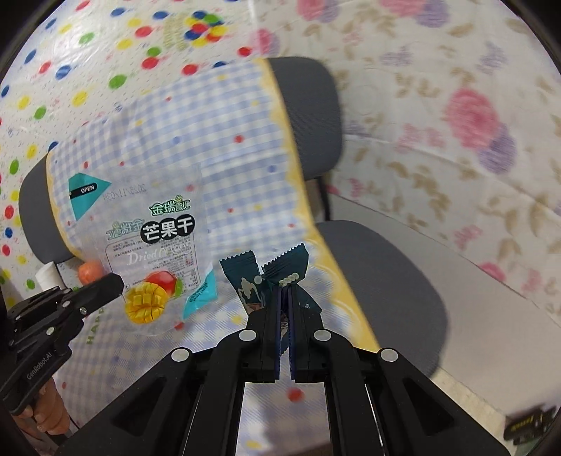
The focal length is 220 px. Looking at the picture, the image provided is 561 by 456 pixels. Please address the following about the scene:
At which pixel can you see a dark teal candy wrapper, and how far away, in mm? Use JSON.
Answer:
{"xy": [270, 277], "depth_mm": 126}

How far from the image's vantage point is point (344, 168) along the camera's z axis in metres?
0.54

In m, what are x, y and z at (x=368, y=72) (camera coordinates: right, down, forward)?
(0.181, -0.352, 0.329)

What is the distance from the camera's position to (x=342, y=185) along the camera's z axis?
57.7cm

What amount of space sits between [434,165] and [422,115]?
99 millimetres

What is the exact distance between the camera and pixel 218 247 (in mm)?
408

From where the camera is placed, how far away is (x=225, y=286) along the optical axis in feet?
1.03

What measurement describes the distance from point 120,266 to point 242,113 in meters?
0.34

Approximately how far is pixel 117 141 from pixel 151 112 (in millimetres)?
89

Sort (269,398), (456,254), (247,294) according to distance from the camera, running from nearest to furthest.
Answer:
1. (247,294)
2. (269,398)
3. (456,254)

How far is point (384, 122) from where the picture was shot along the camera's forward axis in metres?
0.37

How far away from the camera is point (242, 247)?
0.40m

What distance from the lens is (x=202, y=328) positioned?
0.822ft

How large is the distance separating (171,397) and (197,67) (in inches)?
28.49

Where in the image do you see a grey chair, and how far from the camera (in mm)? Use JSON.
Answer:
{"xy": [379, 281], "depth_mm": 271}

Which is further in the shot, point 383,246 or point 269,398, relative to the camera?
point 383,246

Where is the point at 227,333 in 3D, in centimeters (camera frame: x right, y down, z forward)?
(-6.9, 11.7, 24.4)

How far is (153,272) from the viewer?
0.14m

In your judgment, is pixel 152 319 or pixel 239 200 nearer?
pixel 152 319
